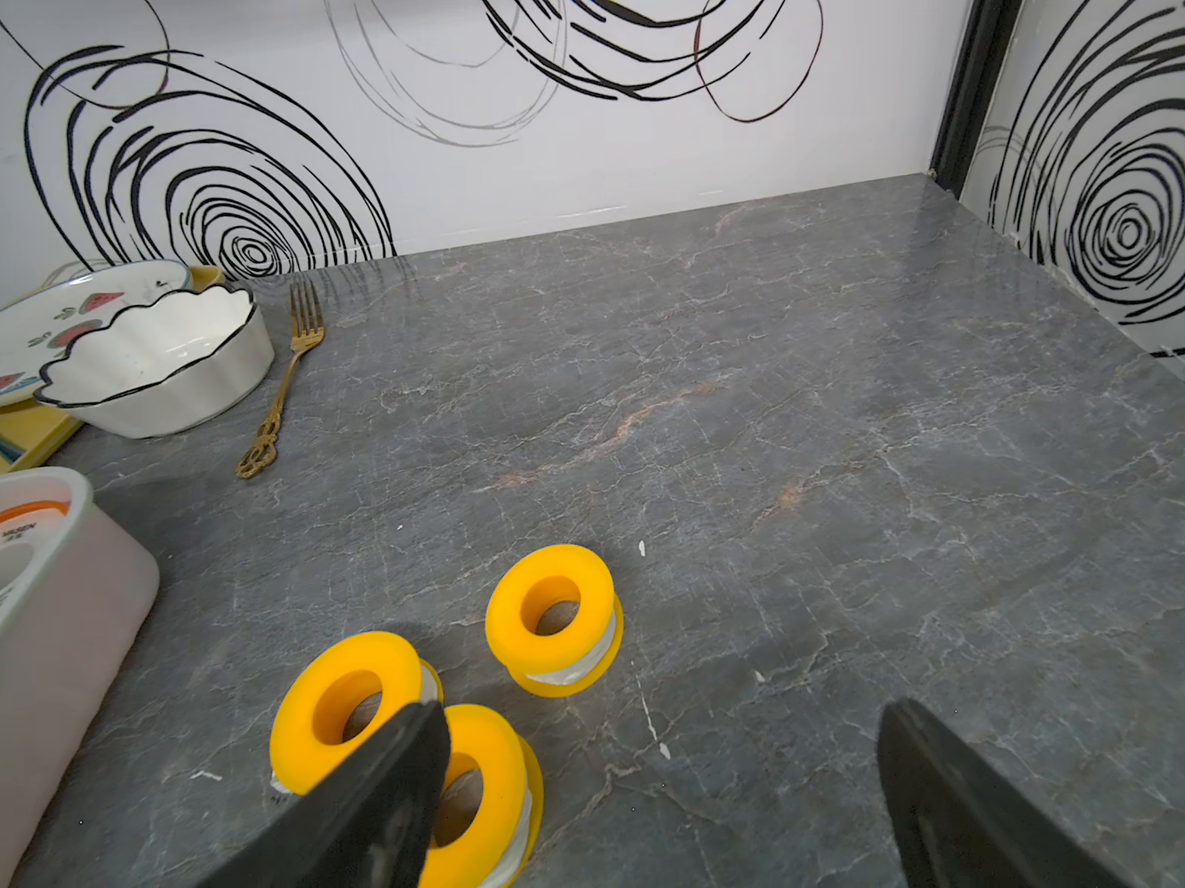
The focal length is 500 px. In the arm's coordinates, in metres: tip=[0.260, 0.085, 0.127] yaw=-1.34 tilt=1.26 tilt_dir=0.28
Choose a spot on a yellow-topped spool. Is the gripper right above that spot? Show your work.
Yellow-topped spool: at (555, 664)
Where the gripper would land: (715, 845)
Offset right in the image ≈ -0.059 m
Offset up in the image ≈ 0.052 m
Image right, in the arm's axes = (cos(yaw), sin(yaw)) = (cos(-1.34), sin(-1.34)) = (0.229, -0.973)
Image up, in the arm's axes = (-sin(yaw), cos(yaw)) = (0.973, 0.229)
Move = offset right × image right + offset up × image up = -0.059 × (0.229, -0.973) + 0.052 × (0.973, 0.229) = (0.037, 0.069) m
New position = tip + move = (0.260, 0.085) + (0.037, 0.069) = (0.297, 0.154) m
Distance to move = √(0.037² + 0.069²) = 0.078 m
Lined up (within 0.02 m)? 0.078 ≥ 0.02, so no
